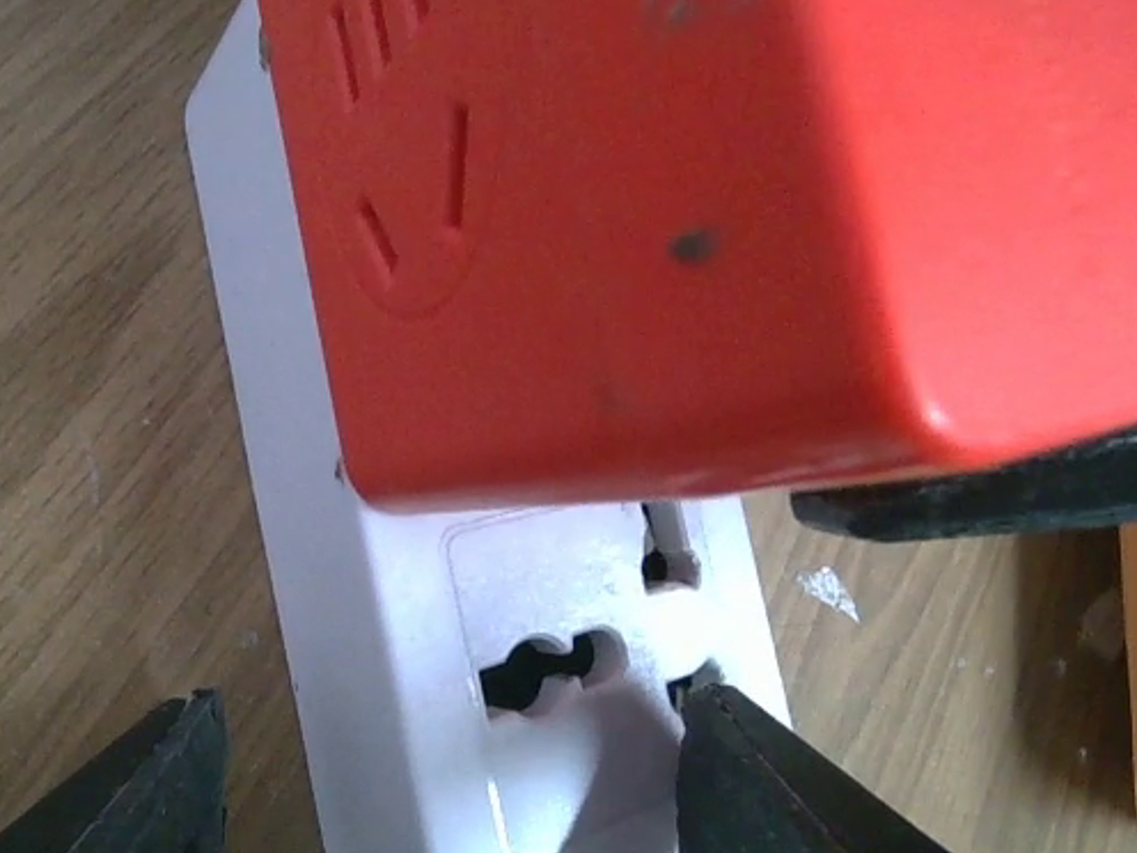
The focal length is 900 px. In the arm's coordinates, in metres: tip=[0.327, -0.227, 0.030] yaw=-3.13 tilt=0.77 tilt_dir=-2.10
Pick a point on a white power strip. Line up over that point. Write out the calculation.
White power strip: at (498, 838)
Spot straight below the gripper: (448, 751)
Gap right in the picture: about 0.000 m
Gap up in the picture: about -0.007 m
Picture right, in the arm's axes = (cos(yaw), sin(yaw)) = (cos(-3.13), sin(-3.13)) = (-1.000, -0.012)
Picture up, in the arm's axes = (-sin(yaw), cos(yaw)) = (0.012, -1.000)
Move = gap right * picture right + gap up * picture up = 0.000 * (-1.000, -0.012) + (-0.007) * (0.012, -1.000) = (0.000, 0.007) m
Goal = tip + move = (0.327, -0.227) + (0.000, 0.007) = (0.327, -0.220) m
Length of the move = sqrt(0.000^2 + 0.007^2) = 0.007 m
Lined up before moving (within 0.02 m)? 0.007 < 0.02, so yes
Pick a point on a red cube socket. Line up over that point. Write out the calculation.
Red cube socket: at (711, 180)
Spot straight below the gripper: (448, 751)
Gap right in the picture: about -0.020 m, ignoring height (the point only appears right of the landing spot because of the viewpoint)
Gap up in the picture: about 0.032 m
Picture right, in the arm's axes = (cos(yaw), sin(yaw)) = (cos(-3.13), sin(-3.13)) = (-1.000, -0.012)
Picture up, in the arm's axes = (-sin(yaw), cos(yaw)) = (0.012, -1.000)
Move = gap right * picture right + gap up * picture up = -0.020 * (-1.000, -0.012) + 0.032 * (0.012, -1.000) = (0.020, -0.032) m
Goal = tip + move = (0.327, -0.227) + (0.020, -0.032) = (0.347, -0.259) m
Length of the move = sqrt(0.020^2 + (-0.032)^2) = 0.038 m
Lined up before moving (within 0.02 m)? 0.038 >= 0.02, so no
